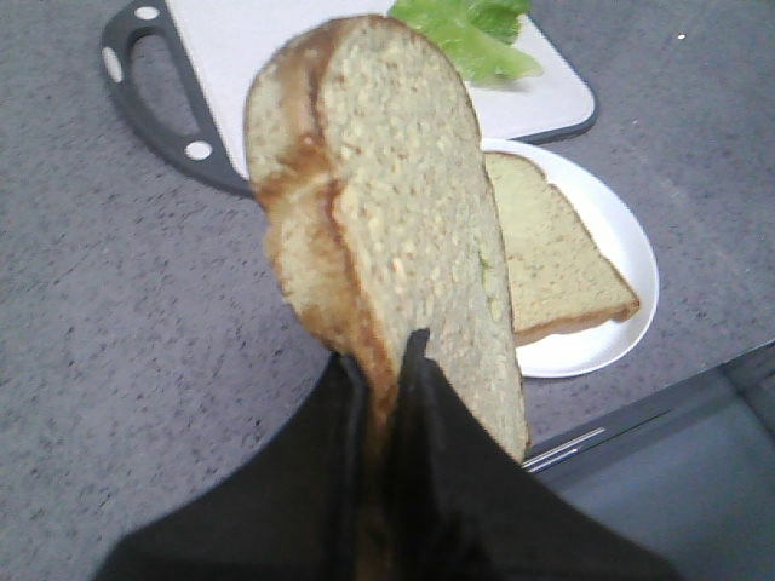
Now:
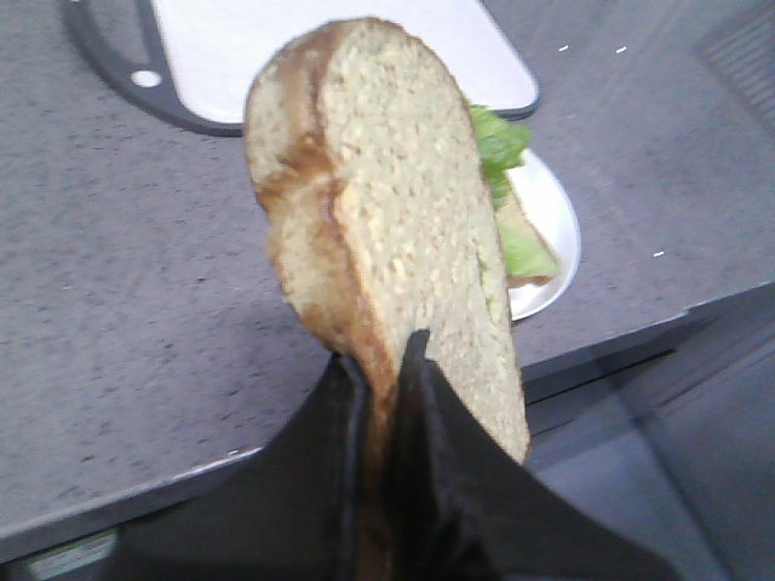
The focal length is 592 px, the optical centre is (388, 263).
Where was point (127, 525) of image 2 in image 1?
out of view
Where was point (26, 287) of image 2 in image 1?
[106, 386]
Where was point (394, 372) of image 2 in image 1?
moved
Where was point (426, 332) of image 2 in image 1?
moved
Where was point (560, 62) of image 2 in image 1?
[614, 62]
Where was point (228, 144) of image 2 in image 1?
hidden
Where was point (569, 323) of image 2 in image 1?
[657, 361]
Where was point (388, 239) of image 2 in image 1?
moved
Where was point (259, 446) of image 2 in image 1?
hidden
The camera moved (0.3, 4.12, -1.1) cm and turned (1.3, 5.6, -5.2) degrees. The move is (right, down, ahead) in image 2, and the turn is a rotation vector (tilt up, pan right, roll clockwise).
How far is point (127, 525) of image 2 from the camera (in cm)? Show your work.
Same point in image 1: out of view, so can't triangulate
Depth by eye ≈ 26.6 cm
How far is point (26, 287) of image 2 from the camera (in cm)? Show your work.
Same point in image 1: (106, 386)
Lens distortion: small
With the camera's turn undone = (106, 386) rotated by (-1.3, -5.6, 5.2) degrees = (18, 377)
Disparity in y = 377 - 287 = 90 px
Pixels from centre = 377 - 263 = 114 px
Depth = (focal length · move down - pixels from centre · move ahead) / disparity = (592 · 4.12 - 114 · (-1.1)) / 90 = (2439.04 - (-125.4)) / 90 = 2564.44 / 90 = 28.5 cm
